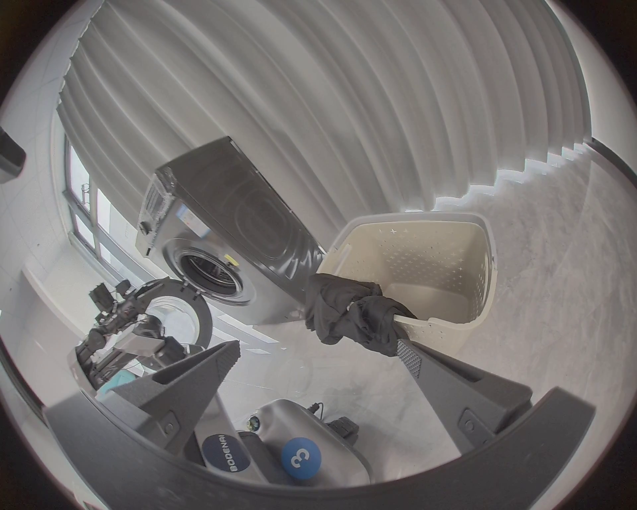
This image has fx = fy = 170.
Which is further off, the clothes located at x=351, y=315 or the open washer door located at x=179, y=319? open washer door
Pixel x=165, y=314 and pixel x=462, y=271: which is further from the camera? pixel x=165, y=314
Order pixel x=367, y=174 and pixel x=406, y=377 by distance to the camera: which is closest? pixel x=406, y=377
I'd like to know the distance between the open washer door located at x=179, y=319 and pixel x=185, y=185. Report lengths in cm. 60.7
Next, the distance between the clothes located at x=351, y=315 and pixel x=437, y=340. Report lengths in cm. 19.5
